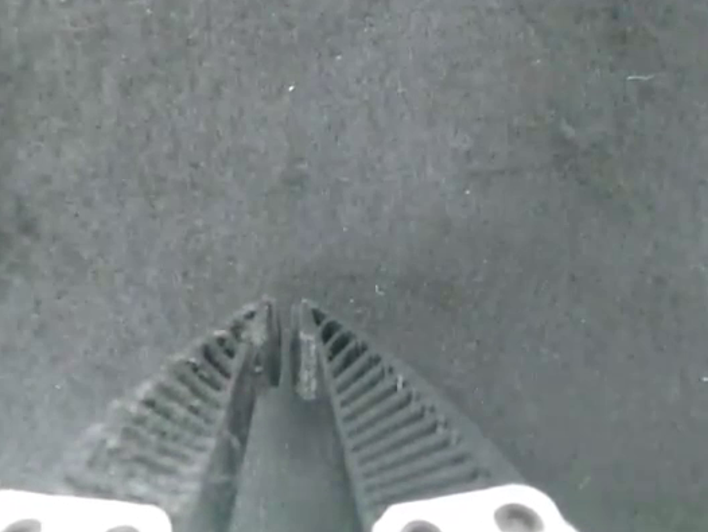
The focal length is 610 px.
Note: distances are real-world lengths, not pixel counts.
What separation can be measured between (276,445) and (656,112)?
4.94 inches

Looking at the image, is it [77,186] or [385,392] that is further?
[77,186]

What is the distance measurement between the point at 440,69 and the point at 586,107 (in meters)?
0.04

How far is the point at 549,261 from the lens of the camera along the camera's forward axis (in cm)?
15.6

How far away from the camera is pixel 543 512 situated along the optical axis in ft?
0.27

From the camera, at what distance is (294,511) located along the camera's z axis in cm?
15.3

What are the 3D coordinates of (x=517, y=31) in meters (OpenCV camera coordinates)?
(0.041, -0.059, 0.153)

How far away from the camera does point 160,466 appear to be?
0.284 ft

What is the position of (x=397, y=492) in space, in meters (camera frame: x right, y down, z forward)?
(0.006, 0.032, 0.088)

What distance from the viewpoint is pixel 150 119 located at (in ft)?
0.47

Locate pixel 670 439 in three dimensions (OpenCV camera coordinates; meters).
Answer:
(0.079, 0.043, 0.160)

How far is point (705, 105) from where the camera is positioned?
159mm

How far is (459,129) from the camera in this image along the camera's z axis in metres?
0.15

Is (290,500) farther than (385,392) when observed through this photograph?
Yes

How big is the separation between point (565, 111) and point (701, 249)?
49mm

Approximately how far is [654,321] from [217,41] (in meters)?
0.13

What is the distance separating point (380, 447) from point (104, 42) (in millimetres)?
114

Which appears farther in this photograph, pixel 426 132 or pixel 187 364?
pixel 426 132

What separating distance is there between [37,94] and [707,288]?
172 millimetres

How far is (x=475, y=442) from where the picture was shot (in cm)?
9.5

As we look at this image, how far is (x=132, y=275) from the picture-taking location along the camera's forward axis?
146mm
